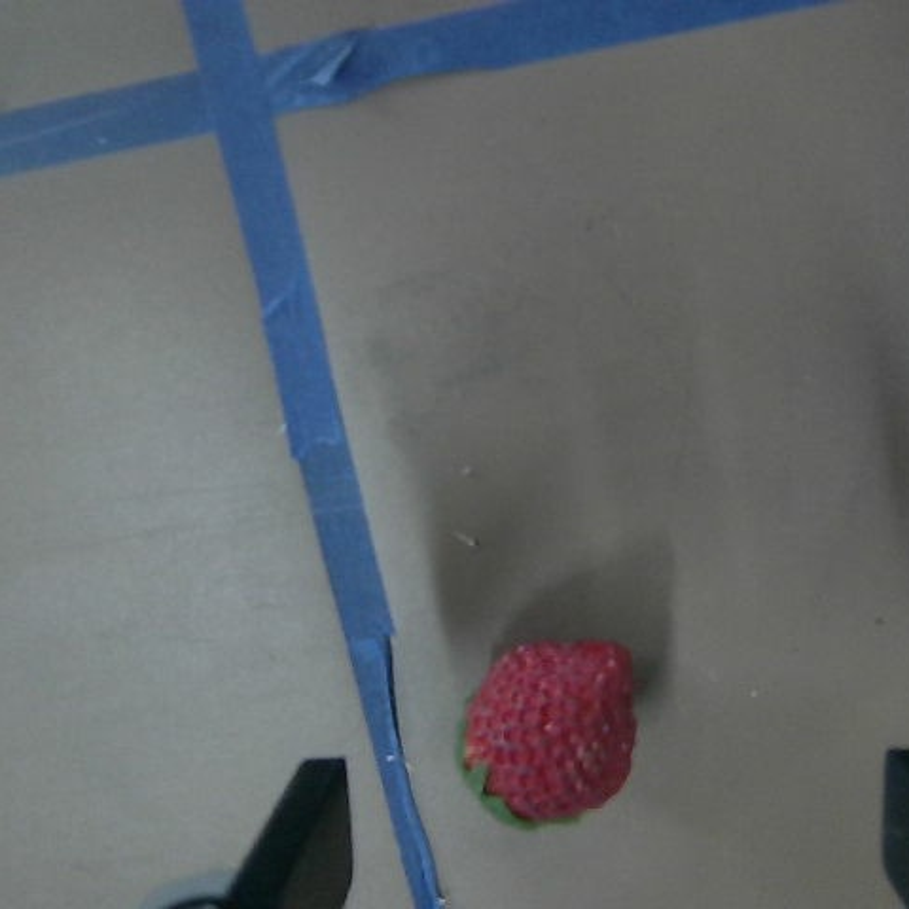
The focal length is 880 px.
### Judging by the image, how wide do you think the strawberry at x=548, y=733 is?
Roughly 31 mm.

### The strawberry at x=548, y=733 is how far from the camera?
Roughly 150 mm.

